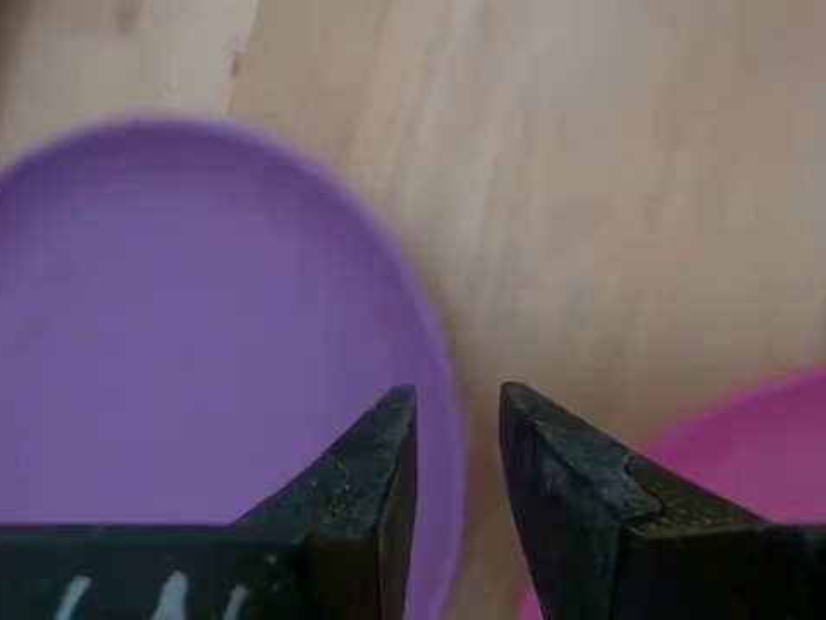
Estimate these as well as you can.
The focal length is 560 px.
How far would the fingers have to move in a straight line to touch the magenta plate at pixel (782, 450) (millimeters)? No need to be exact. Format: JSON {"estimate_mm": 89}
